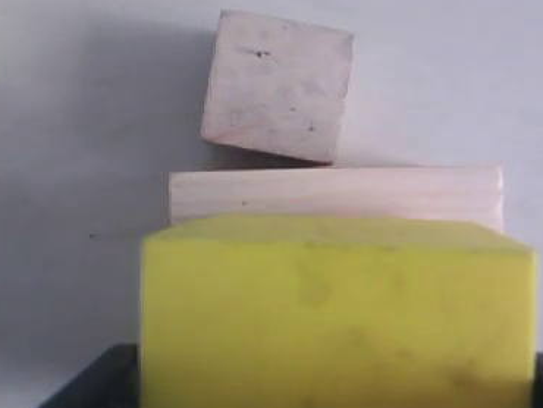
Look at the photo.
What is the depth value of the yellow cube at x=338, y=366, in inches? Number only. 4.0
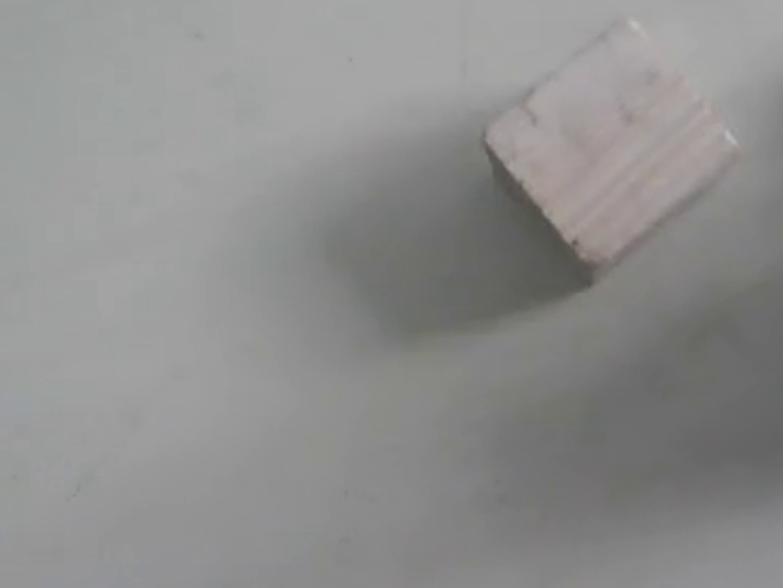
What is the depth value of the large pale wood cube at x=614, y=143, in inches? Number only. 10.9
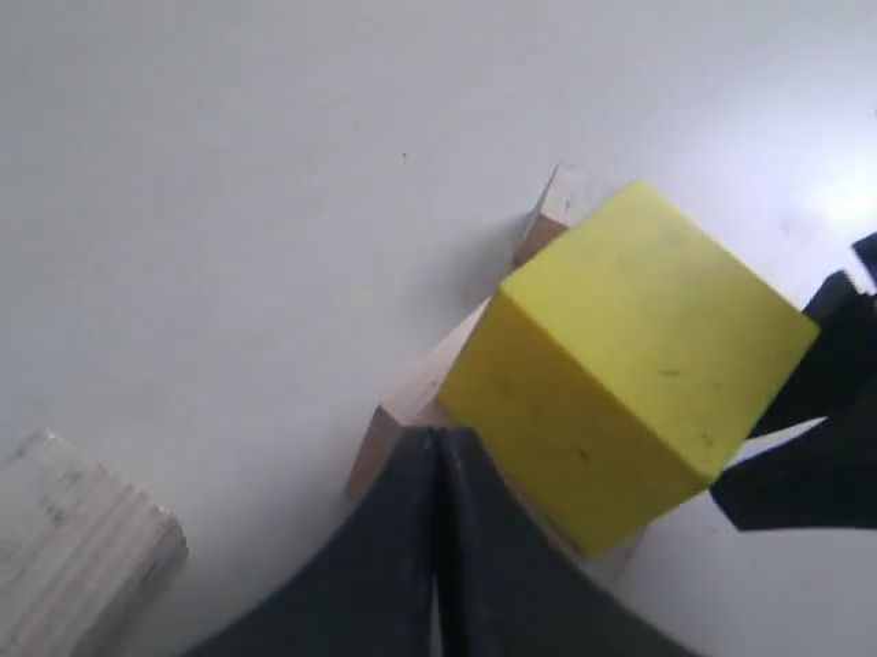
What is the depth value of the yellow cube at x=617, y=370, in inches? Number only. 5.7
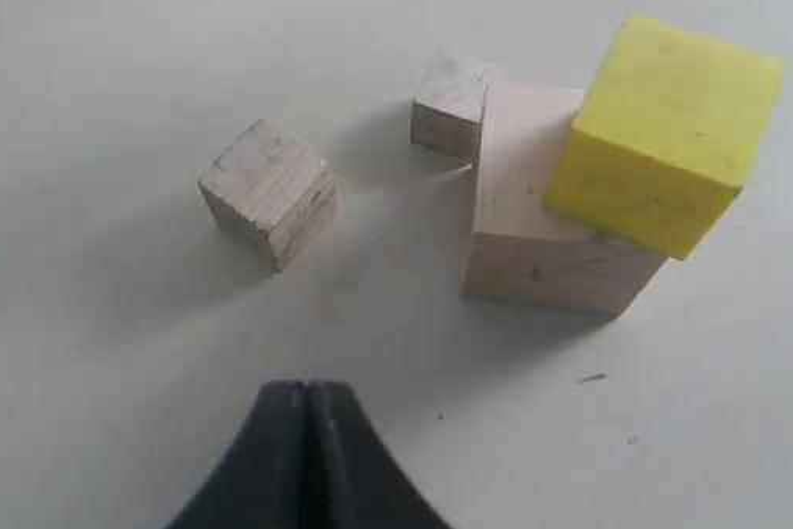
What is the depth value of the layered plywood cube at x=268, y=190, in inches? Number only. 15.1
